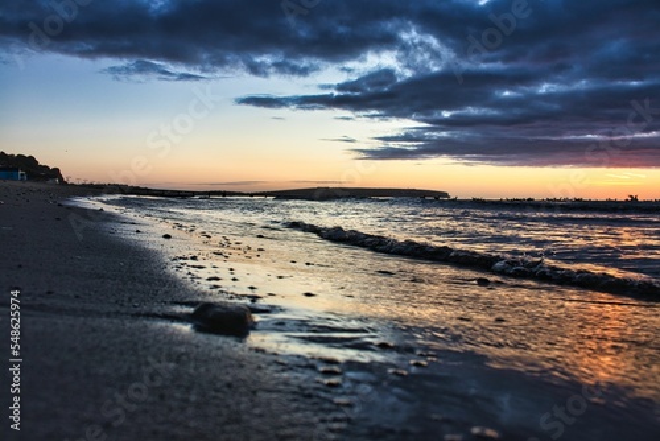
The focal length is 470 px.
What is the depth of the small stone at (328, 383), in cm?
348.6
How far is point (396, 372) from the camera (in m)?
3.838
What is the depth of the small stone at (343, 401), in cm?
314.5
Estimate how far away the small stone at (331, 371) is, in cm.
373.8
